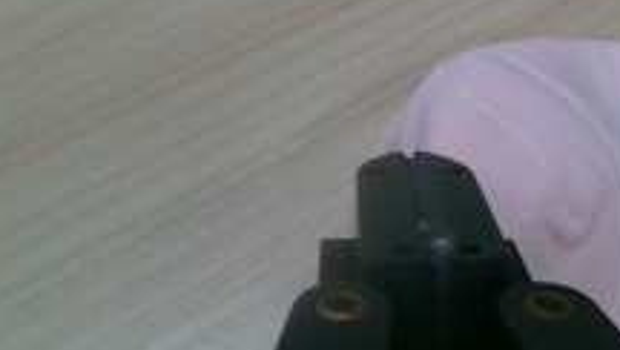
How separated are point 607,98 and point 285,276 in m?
0.080

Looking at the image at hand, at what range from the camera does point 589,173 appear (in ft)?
0.388

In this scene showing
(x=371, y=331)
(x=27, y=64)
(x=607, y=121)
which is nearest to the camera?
(x=371, y=331)

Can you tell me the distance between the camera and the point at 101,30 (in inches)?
6.03

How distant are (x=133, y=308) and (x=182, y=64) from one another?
0.058 metres

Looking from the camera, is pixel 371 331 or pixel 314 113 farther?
pixel 314 113

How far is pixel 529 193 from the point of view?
11.8 centimetres

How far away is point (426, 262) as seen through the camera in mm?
79

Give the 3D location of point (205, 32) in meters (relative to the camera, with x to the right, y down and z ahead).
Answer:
(-0.025, -0.035, 0.154)

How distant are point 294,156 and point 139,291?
0.144 ft

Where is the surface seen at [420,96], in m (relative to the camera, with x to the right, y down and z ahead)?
(0.025, -0.018, 0.140)

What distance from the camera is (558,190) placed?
0.117 m

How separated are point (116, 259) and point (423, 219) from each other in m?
0.073

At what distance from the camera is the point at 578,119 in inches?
4.94

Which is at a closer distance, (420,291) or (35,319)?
(420,291)

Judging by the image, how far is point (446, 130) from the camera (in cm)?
12.8

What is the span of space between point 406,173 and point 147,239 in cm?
6.1

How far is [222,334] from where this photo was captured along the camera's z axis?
0.418ft

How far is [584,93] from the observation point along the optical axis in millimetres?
133

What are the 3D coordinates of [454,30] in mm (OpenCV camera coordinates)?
(37, -37, 156)

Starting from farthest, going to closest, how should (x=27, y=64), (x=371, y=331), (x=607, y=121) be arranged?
(x=27, y=64) > (x=607, y=121) > (x=371, y=331)

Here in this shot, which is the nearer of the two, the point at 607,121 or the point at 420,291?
the point at 420,291
